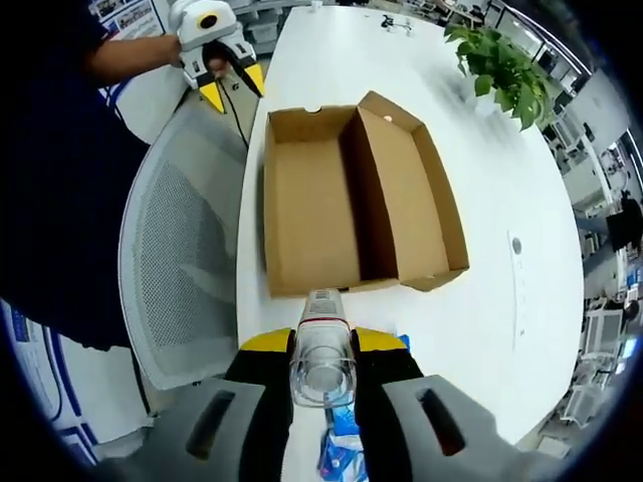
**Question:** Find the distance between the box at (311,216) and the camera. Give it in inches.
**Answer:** 13.8 in

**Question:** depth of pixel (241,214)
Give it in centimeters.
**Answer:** 35.5 cm

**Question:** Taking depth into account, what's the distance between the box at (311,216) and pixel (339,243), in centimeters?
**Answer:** 6.4 cm

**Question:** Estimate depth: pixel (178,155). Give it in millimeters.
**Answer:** 266 mm

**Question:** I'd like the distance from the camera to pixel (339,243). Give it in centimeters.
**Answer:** 33.8 cm

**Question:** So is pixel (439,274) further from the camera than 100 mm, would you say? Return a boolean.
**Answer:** true

